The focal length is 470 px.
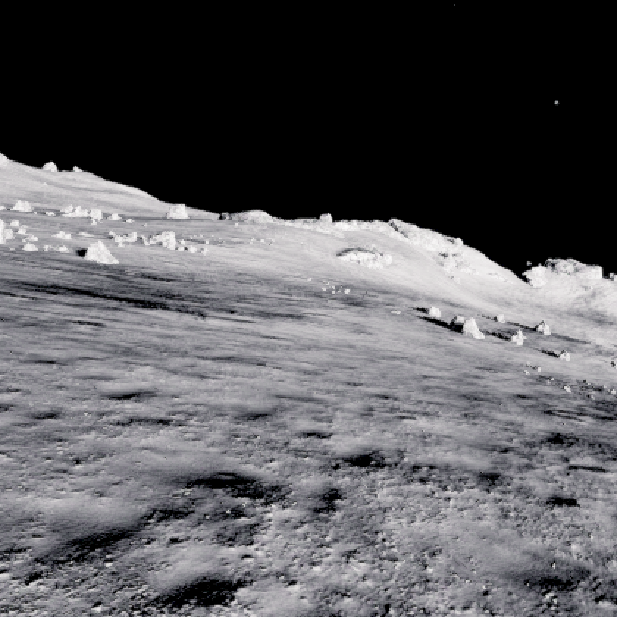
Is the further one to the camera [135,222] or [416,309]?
[135,222]

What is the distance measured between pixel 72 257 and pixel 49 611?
2819 cm

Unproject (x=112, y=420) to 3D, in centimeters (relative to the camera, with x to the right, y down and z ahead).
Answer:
(-281, 166, 716)

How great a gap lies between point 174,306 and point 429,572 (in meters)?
15.9

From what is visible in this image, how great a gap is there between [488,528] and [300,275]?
40787 mm

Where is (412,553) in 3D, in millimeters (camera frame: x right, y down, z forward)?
(1152, 2698, 5022)

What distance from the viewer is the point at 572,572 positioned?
202 inches

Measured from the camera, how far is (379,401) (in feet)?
35.3

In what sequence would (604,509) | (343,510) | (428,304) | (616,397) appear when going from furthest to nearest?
(428,304)
(616,397)
(604,509)
(343,510)

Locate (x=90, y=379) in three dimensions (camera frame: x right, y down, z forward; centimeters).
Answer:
(-381, 129, 877)

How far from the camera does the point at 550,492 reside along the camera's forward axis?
728 centimetres

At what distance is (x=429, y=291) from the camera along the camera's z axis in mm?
73016

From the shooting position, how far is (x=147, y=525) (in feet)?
15.8

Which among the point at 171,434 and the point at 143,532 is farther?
the point at 171,434

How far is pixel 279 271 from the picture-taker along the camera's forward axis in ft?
150

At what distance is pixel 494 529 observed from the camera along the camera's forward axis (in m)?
5.82

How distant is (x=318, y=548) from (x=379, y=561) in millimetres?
655

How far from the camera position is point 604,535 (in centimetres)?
615

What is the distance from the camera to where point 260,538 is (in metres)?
4.87

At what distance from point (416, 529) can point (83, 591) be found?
3.52 meters

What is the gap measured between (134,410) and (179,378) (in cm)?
214

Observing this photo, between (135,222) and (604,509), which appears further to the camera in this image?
(135,222)

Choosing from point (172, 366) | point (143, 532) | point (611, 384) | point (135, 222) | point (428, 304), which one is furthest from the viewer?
point (135, 222)
